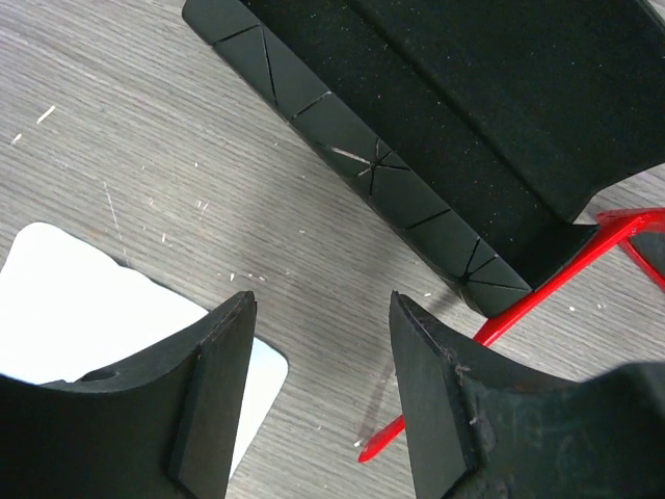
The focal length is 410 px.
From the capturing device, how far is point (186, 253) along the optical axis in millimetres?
180

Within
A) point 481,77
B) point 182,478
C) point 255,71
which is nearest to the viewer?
point 182,478

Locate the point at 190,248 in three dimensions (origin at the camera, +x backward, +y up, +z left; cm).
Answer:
(-17.9, 0.2, 6.0)

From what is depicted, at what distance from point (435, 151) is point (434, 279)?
0.054 m

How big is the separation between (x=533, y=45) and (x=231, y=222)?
0.467ft

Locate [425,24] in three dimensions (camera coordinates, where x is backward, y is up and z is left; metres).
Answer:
(-0.163, 0.093, -0.040)

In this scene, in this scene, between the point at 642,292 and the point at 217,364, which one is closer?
the point at 217,364

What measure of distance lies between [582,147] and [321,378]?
0.475 ft

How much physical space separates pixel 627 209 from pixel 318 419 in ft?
0.528

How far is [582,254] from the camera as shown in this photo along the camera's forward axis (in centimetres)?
14.2

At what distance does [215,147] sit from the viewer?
17.4 cm

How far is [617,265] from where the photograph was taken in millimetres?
173

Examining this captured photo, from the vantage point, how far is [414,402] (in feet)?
0.357

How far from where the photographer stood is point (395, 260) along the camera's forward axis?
0.579ft

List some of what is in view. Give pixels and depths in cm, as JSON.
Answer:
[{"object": "floor", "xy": [322, 394], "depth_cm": 18.4}]

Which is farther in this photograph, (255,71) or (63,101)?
(63,101)

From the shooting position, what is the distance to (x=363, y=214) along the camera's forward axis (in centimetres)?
17.5

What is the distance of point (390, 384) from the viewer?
0.182 m
